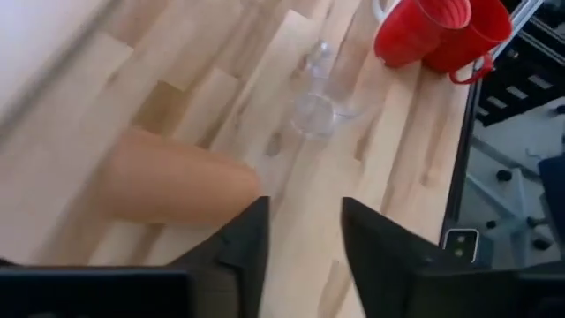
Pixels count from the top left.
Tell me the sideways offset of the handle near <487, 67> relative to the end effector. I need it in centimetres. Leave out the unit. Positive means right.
+25.9
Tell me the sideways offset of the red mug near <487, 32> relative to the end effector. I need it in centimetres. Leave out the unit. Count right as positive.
+27.5
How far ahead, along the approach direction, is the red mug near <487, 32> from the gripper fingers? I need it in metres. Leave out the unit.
0.340
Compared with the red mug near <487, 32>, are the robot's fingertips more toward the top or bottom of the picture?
Bottom
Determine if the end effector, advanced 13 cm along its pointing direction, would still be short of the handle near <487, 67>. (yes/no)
Yes
